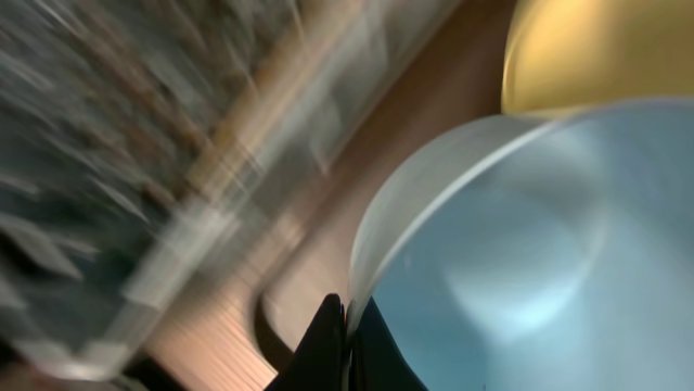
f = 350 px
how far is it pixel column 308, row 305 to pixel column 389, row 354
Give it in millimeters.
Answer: 196 mm
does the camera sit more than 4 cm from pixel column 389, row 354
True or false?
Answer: True
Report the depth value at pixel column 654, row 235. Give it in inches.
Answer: 4.9 in
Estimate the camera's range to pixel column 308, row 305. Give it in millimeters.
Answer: 249 mm
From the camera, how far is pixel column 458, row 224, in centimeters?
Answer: 13.7 cm
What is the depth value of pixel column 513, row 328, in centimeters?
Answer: 14.3 cm
